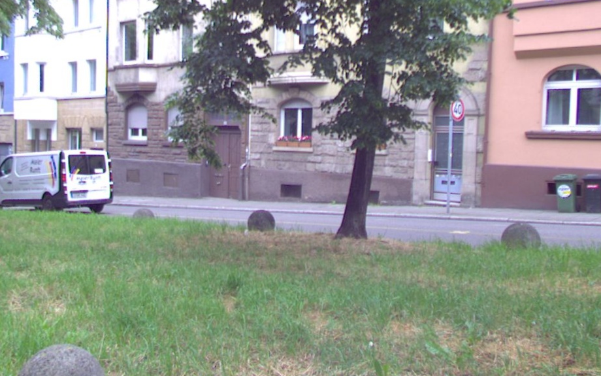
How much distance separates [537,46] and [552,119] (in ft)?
6.44

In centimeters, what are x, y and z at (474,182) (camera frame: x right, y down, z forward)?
(482, -16, 1867)

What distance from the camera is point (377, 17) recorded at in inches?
363

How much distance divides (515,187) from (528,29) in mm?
4013

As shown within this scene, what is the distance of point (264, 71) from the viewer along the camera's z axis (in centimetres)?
829

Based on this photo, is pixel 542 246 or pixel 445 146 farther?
pixel 445 146

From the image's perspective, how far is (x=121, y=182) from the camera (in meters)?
19.4

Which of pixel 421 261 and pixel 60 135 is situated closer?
pixel 421 261

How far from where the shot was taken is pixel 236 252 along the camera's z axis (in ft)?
26.3

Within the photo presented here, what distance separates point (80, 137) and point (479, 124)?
2179 centimetres

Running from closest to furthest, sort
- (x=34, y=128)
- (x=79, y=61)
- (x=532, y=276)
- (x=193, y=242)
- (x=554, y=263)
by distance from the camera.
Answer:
(x=532, y=276)
(x=554, y=263)
(x=193, y=242)
(x=79, y=61)
(x=34, y=128)

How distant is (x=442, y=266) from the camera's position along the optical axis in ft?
23.7

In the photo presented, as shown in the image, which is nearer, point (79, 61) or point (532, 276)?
point (532, 276)

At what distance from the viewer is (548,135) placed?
17.3m

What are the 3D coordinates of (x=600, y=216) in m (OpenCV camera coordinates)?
(6.80, 0.63, 15.49)

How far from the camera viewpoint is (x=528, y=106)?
1772cm

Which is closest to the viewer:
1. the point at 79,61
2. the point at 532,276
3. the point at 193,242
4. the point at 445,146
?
the point at 532,276

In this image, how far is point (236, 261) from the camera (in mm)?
7569

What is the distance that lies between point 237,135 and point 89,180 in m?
7.60

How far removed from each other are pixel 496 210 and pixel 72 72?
73.3ft

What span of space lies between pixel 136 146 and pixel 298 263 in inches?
876

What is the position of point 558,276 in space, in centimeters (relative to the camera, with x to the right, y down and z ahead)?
(244, 82, 646)

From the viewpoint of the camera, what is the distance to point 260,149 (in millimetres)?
23538
